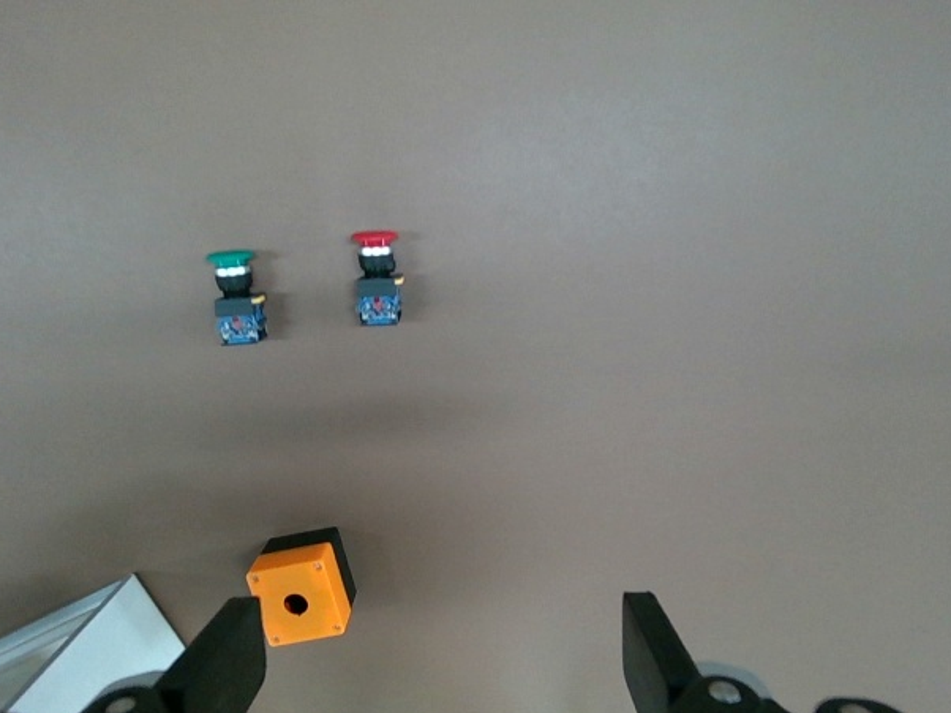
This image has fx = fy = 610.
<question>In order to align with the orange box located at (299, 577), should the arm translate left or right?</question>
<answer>Left</answer>
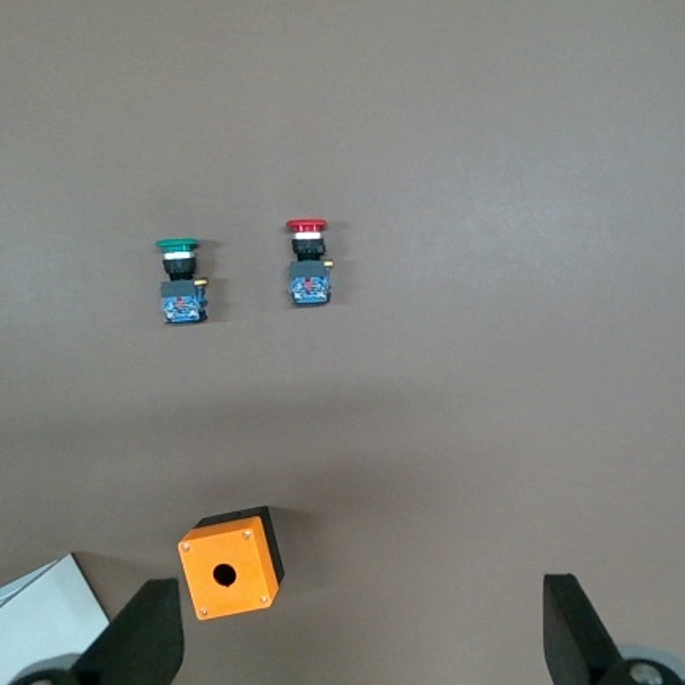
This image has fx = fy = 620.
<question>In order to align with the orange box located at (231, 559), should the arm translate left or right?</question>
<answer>Left</answer>
